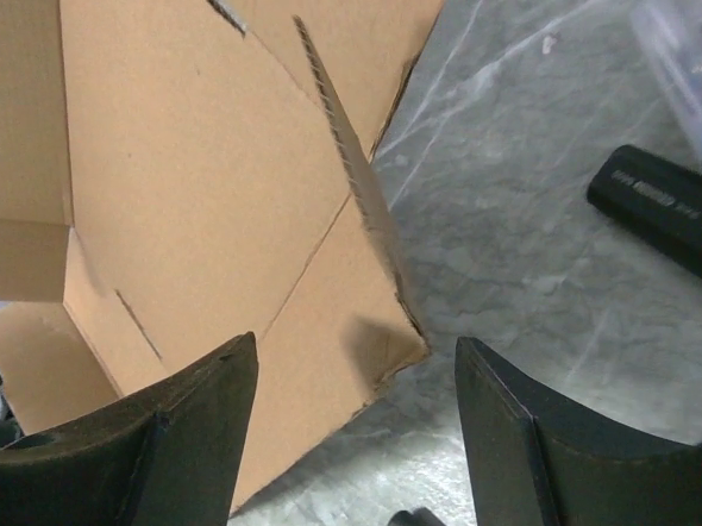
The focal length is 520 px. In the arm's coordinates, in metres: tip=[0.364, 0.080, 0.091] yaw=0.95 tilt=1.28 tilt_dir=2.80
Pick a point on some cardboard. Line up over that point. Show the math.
Cardboard: pixel (145, 121)
Going straight down, the gripper lands at: (502, 373)
Gap right in the picture: about -0.105 m
Gap up in the picture: about 0.111 m
Picture right, in the arm's axes = (cos(yaw), sin(yaw)) = (cos(0.95), sin(0.95)) = (0.582, 0.813)
Picture up, in the arm's axes = (-sin(yaw), cos(yaw)) = (-0.813, 0.582)
Move = gap right * picture right + gap up * picture up = -0.105 * (0.582, 0.813) + 0.111 * (-0.813, 0.582) = (-0.151, -0.021) m
New position = tip + move = (0.364, 0.080) + (-0.151, -0.021) = (0.213, 0.059) m
Distance to move = sqrt((-0.151)^2 + (-0.021)^2) = 0.152 m
Already lined up (within 0.02 m)? 0.152 >= 0.02, so no
